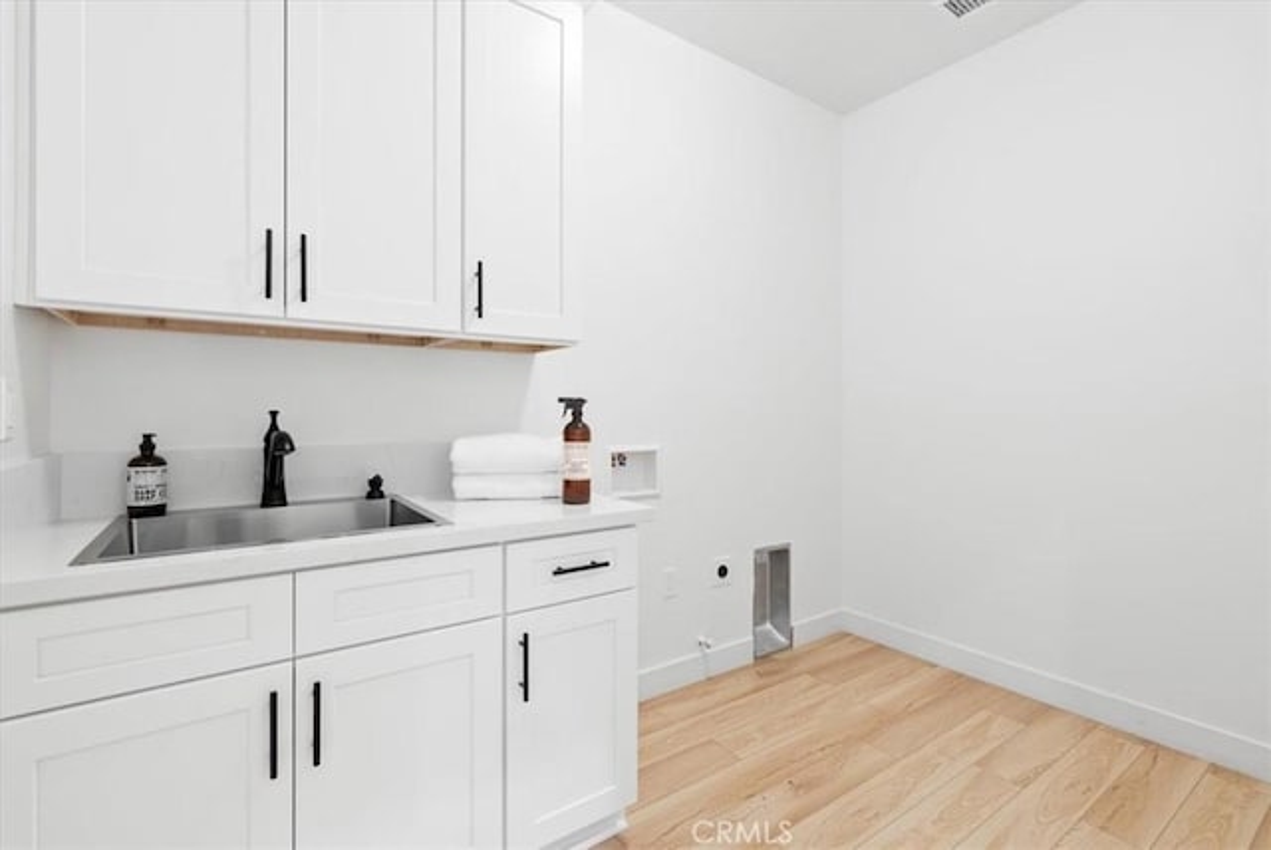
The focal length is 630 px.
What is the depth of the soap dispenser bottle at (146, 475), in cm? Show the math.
Edge pixels: (146, 432), (146, 517)
Real size ≈ 20.5 cm
Apparent size = 517 - 432 = 85 px
Depth = focal length * real size / apparent size = 630 * 20.5 / 85 = 151.9 cm
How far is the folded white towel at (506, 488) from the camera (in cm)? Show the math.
Edge pixels: (451, 488), (561, 486)
Real size ≈ 31.5 cm
Apparent size = sqrt((561 - 451)^2 + (488 - 486)^2) = 110 px
Depth = focal length * real size / apparent size = 630 * 31.5 / 110 = 180.4 cm
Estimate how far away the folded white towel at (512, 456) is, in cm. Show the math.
Edge pixels: (449, 453), (562, 453)
Real size ≈ 33.4 cm
Apparent size = 562 - 449 = 113 px
Depth = focal length * real size / apparent size = 630 * 33.4 / 113 = 186.2 cm
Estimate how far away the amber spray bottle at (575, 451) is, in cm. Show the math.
Edge pixels: (574, 396), (577, 505)
Real size ≈ 29.4 cm
Apparent size = sqrt((577 - 574)^2 + (505 - 396)^2) = 109 px
Depth = focal length * real size / apparent size = 630 * 29.4 / 109 = 169.9 cm
